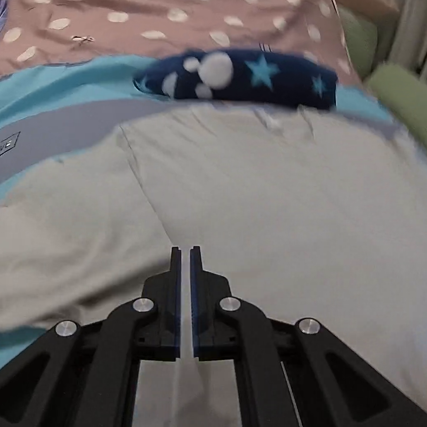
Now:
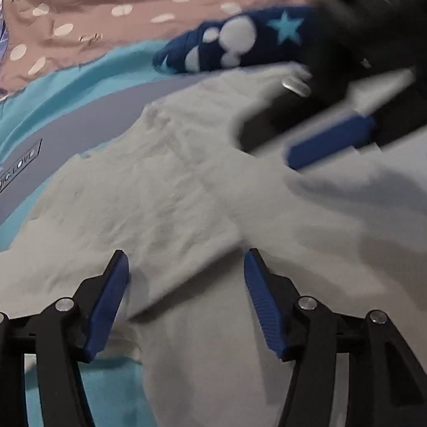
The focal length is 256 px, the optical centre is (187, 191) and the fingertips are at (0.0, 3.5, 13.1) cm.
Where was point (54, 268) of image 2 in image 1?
[19, 254]
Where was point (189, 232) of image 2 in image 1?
[132, 241]
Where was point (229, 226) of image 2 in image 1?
[163, 241]
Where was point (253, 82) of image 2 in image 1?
[218, 120]
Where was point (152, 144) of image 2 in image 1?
[116, 161]
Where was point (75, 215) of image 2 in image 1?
[44, 211]
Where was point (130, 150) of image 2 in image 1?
[98, 164]
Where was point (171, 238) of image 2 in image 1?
[117, 244]
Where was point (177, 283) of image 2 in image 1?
[117, 279]
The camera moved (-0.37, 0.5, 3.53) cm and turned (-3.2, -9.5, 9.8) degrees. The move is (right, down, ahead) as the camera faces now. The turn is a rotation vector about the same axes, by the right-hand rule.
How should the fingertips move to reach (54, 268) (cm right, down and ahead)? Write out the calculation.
Same point in image 1: (19, 254)
Lens distortion: too large to triangulate
Depth ~ 13.3 cm
Right of the camera ~ -8.0 cm
Down from the camera ~ 4.6 cm
Offset = (right, down, depth) - fingertips = (-8.0, 4.6, 13.3) - (0.0, 3.5, 13.1) = (-8.0, 1.1, 0.2) cm
Would the fingertips close on that exact spot? no
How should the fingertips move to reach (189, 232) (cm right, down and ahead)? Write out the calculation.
Same point in image 1: (132, 241)
Lens distortion: small
With the camera's turn undone = (132, 241) rotated by (3.2, 9.5, -9.8) degrees = (183, 230)
Disparity in x = 183 - 189 = -6 px, too small to triangulate
Depth ~ 13.3 cm
Right of the camera = (x - centre x) * depth / focal length = (189 - 187) * 13.3 / 256 = 0.1 cm
Down from the camera = (y - centre y) * depth / focal length = (232 - 191) * 13.3 / 256 = 2.1 cm
Offset = (right, down, depth) - fingertips = (0.1, 2.1, 13.3) - (0.0, 3.5, 13.1) = (0.1, -1.4, 0.2) cm
Would the fingertips close on that exact spot? maybe
